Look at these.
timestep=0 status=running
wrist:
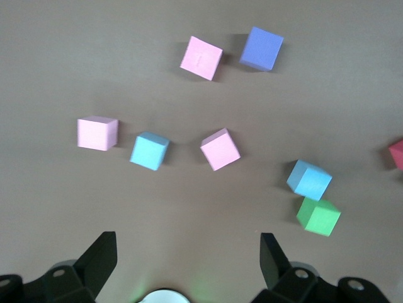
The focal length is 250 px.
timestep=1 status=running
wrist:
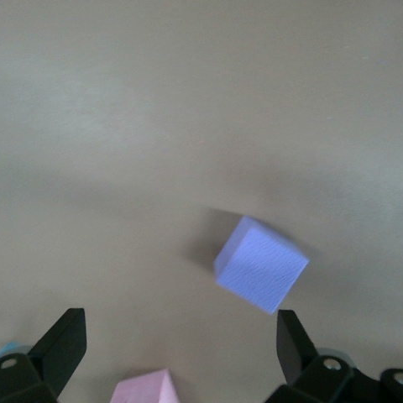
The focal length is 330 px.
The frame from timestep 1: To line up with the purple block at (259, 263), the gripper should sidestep right.
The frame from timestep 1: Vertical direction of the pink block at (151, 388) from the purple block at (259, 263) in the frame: down
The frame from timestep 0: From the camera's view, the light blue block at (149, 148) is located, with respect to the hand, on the left.
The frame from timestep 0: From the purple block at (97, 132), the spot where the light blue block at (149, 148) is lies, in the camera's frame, 4.4 inches to the right, 1.3 inches down and 0.2 inches forward.
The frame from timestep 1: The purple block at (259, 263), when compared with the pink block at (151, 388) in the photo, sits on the right.
